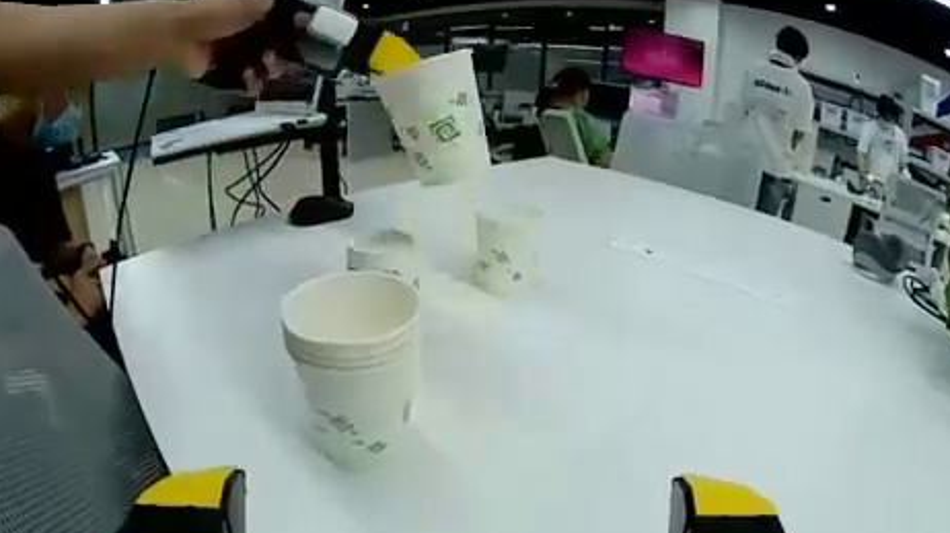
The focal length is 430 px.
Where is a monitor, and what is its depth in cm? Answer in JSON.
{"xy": [654, 54], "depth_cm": 249.5}
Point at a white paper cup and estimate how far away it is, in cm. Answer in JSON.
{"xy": [432, 99], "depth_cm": 25.9}
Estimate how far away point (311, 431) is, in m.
0.258
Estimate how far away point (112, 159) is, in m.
1.424
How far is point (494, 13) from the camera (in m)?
4.905
